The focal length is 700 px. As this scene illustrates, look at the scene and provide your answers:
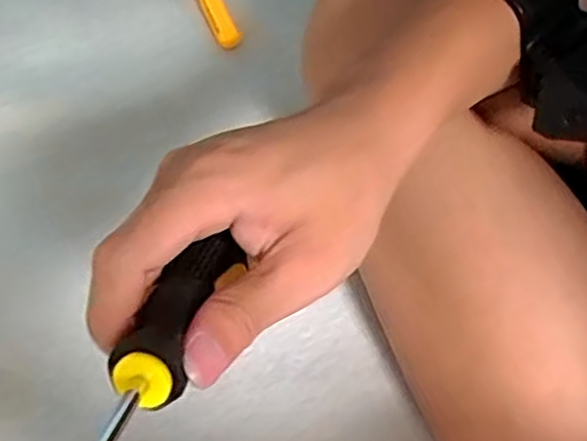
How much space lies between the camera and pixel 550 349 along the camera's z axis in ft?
1.051

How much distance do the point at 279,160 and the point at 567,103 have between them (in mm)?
135

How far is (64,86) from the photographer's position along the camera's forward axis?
0.462m

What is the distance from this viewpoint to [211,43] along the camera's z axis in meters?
0.488

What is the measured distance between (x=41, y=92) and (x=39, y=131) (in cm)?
3.2

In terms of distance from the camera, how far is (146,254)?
0.696ft

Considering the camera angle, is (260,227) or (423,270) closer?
(260,227)

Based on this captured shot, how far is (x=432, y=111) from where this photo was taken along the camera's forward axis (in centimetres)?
27.5

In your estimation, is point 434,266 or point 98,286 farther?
point 434,266

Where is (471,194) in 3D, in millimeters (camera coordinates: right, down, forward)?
(83, -13, 334)

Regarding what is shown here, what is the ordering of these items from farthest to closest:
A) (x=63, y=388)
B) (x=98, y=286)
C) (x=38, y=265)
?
(x=38, y=265), (x=63, y=388), (x=98, y=286)

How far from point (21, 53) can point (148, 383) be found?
1.143 ft

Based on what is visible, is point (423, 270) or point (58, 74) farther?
point (58, 74)

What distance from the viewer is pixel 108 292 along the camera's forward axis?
0.686 ft

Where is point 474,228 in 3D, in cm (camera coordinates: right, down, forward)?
(8.4, 0.3, 33.4)

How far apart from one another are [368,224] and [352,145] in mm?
28

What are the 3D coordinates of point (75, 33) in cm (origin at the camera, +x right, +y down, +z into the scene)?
(-15.7, -13.5, 49.2)

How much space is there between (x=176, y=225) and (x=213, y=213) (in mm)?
13

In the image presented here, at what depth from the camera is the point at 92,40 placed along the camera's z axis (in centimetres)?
49.0

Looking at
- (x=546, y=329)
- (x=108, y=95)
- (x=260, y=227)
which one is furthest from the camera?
(x=108, y=95)

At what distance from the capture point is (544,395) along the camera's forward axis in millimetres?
317

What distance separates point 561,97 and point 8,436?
299 mm

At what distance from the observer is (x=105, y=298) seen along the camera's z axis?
20.9cm
